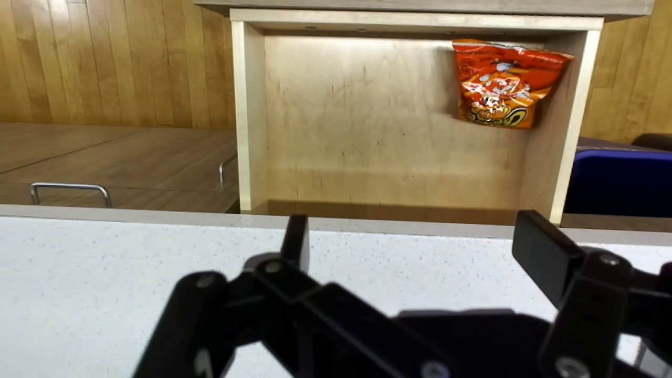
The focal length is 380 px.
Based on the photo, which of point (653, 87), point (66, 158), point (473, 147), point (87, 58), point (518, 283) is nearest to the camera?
point (518, 283)

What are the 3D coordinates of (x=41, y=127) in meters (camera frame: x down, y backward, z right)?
(-0.163, -1.090, -0.849)

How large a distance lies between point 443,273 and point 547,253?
0.266m

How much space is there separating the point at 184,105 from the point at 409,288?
1.052 m

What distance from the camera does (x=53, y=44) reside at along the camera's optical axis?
3.869 ft

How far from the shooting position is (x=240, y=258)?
395 millimetres

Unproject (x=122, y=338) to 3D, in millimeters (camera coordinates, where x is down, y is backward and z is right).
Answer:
(175, -433, -245)

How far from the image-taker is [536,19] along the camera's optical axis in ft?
1.220

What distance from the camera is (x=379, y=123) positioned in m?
0.500

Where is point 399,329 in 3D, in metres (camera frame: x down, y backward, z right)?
(0.030, -0.079, 0.012)

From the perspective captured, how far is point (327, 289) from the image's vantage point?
0.095m

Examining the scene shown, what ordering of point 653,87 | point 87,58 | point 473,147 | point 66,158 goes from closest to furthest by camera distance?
point 473,147, point 66,158, point 653,87, point 87,58

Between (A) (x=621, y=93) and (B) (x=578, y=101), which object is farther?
(A) (x=621, y=93)

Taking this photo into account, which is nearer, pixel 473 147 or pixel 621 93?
pixel 473 147

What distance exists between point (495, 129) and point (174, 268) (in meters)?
0.417

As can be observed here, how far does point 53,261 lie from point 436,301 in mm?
407

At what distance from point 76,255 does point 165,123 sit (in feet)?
2.994

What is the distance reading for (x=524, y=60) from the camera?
1.345 feet

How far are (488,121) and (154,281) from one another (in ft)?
1.369

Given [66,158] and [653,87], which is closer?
[66,158]

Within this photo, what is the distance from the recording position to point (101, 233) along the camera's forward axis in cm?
39.6

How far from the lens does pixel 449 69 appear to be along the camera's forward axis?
18.76 inches

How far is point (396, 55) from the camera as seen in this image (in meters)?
0.475
